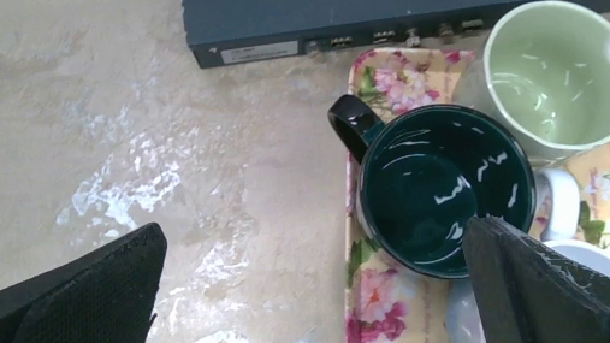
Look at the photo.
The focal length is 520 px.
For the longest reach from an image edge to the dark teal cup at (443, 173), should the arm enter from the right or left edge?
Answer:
Left
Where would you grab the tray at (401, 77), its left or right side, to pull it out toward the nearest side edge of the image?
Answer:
Right
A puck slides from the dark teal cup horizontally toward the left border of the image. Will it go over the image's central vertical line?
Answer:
Yes
